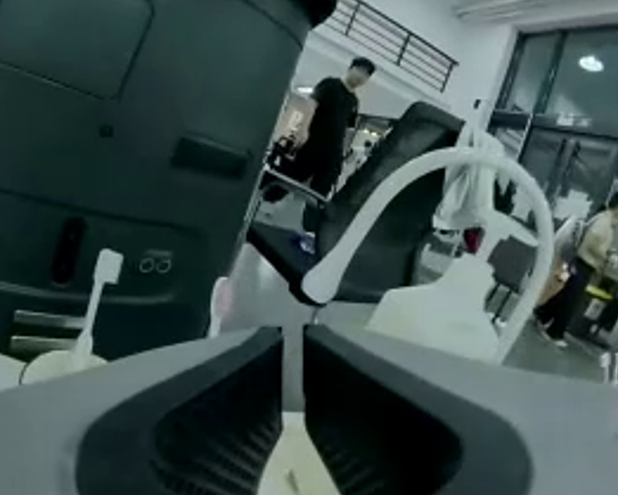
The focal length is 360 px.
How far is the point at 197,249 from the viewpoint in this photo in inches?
20.03

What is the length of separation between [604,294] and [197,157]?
171.16 inches

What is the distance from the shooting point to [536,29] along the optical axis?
4.833m

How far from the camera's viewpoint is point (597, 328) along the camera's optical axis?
3273 millimetres

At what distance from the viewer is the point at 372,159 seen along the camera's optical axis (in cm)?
86.1

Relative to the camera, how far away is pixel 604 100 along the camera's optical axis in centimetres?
399.7

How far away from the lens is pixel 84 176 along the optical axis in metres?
0.357

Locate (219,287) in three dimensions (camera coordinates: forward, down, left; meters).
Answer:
(0.294, 0.034, 0.073)

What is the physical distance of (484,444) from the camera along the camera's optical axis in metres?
0.056

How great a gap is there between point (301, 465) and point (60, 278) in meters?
0.341

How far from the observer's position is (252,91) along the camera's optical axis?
17.61 inches

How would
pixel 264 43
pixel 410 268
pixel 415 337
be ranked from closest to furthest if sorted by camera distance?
pixel 415 337 → pixel 264 43 → pixel 410 268

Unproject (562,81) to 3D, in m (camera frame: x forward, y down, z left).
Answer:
(4.585, -2.406, -4.108)

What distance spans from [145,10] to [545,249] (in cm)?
48.8

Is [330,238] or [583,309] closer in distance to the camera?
[330,238]

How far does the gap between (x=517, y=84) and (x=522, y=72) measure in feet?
0.774

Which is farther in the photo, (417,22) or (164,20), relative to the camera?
(417,22)

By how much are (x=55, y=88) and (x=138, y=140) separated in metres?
0.110

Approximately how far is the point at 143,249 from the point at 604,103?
6023 mm

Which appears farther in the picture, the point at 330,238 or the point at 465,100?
the point at 465,100

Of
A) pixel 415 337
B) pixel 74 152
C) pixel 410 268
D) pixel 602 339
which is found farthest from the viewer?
pixel 602 339

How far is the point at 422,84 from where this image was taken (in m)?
6.075

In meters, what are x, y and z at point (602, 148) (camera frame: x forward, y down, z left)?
(4.057, -1.143, -4.112)
